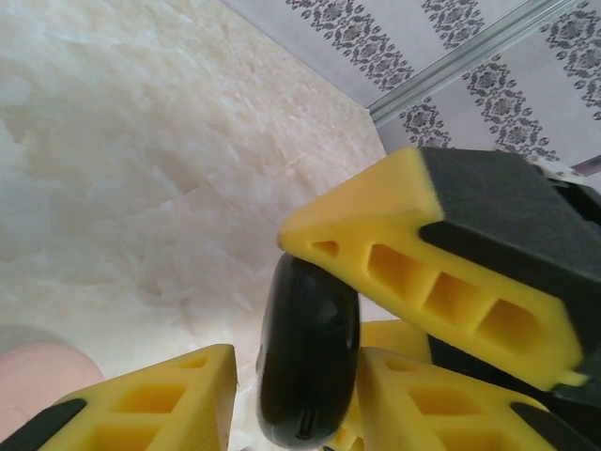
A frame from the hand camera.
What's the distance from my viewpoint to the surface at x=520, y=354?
about 0.068 m
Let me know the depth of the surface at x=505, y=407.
about 0.063 m
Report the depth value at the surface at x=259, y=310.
about 0.261 m
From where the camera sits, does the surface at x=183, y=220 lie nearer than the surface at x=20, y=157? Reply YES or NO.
NO
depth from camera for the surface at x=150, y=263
about 0.208 m
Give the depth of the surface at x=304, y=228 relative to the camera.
about 0.083 m
